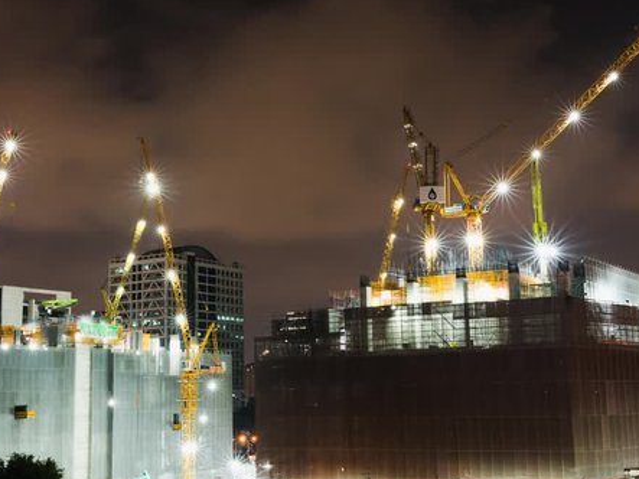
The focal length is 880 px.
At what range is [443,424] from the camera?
78735 millimetres

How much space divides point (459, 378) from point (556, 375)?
8.70 m

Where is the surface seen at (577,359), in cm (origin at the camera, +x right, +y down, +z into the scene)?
(2215, 1034, 7491)

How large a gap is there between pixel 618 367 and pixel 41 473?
50.9 metres

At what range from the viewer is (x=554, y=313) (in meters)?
75.5

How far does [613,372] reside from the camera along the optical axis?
78685mm

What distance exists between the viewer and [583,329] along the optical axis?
76.2 meters

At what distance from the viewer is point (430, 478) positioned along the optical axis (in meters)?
78.5

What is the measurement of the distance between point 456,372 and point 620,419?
1518 centimetres

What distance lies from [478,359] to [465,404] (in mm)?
4159

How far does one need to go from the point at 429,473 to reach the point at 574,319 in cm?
1896

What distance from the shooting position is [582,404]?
7444cm

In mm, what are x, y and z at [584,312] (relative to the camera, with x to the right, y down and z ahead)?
(23275, 6403, 76627)

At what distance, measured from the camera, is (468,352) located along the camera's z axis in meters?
78.7

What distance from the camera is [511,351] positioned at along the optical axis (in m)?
76.8

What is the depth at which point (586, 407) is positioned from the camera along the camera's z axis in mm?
74811

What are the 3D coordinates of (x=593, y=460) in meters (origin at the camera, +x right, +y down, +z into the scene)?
(23.13, 18.70, 73.65)

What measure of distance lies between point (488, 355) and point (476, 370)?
1.66 m
